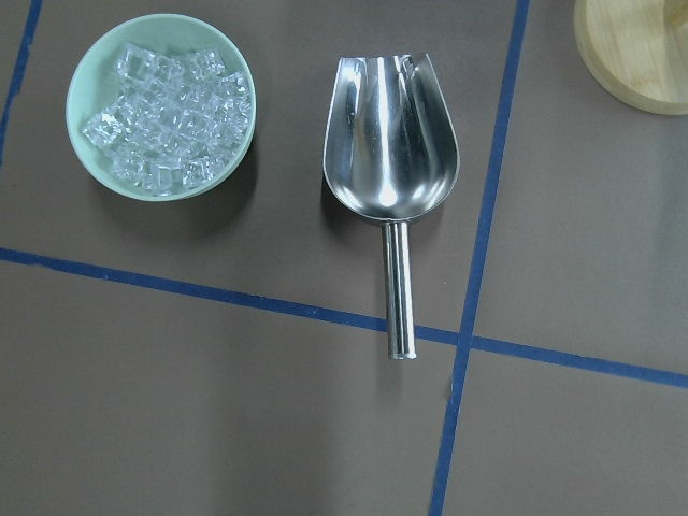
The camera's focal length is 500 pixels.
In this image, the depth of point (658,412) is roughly 0.375 m.
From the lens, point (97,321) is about 0.395 m away.
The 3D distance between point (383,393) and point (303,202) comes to 0.162 m.
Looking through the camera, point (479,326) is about 0.384 m away.
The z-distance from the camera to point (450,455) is 0.377 m.
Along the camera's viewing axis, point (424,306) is 0.387 m out.
